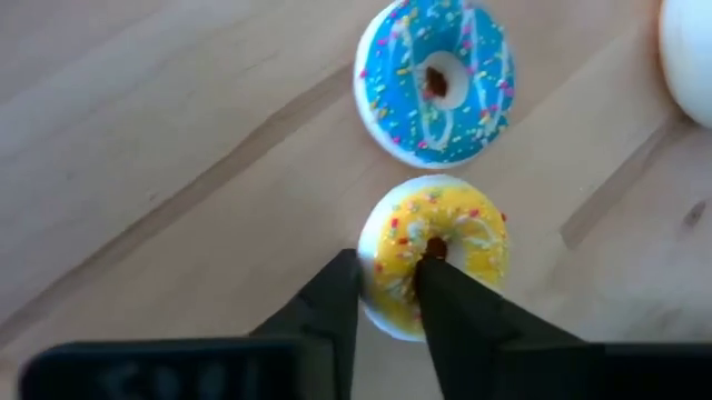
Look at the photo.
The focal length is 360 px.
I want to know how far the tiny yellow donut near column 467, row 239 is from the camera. 11.9 cm
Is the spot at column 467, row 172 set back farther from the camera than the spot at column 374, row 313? yep
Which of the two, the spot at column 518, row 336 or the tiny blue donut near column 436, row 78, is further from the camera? the tiny blue donut near column 436, row 78
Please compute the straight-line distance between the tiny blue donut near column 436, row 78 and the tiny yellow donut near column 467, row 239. 5.4 cm
